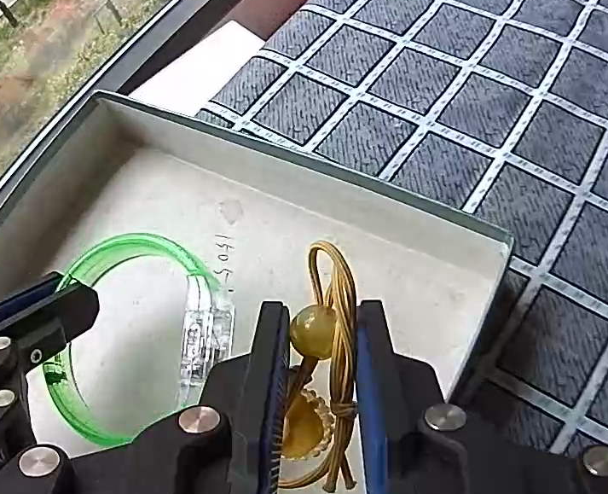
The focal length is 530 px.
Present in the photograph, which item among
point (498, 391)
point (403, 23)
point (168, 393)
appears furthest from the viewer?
point (403, 23)

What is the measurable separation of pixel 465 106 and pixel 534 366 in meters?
0.123

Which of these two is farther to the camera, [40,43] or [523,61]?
[40,43]

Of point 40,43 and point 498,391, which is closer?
point 498,391

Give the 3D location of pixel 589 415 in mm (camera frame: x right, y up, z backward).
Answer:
(99, -62, -159)

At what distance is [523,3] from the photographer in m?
0.252

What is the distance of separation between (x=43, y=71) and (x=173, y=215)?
742 millimetres

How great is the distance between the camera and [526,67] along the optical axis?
0.759 ft

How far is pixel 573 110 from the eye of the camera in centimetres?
21.5

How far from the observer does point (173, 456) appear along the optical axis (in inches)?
2.80

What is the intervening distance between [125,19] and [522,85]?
86.1 cm

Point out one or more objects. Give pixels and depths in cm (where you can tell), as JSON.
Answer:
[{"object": "checked grey bedspread", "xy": [587, 116], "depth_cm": 21.2}, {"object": "shallow grey-white box", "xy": [296, 167], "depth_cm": 20.0}, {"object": "clear green bangle", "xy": [127, 246]}, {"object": "yellow hair tie", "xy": [319, 327]}]

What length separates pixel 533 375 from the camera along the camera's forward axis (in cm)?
17.1

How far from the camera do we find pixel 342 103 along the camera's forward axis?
246 millimetres

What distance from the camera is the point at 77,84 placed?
2.853 ft

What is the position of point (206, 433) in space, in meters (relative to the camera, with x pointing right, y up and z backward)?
(-0.015, -0.029, -0.076)

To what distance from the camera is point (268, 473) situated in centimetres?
7.3

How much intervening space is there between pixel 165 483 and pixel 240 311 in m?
0.138
